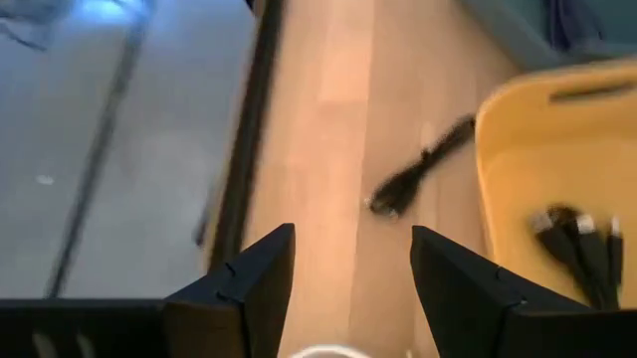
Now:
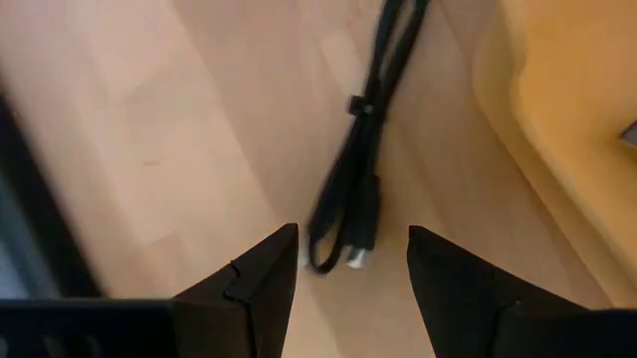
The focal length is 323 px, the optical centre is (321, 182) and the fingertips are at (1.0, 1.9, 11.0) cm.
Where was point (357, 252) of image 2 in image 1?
[393, 211]
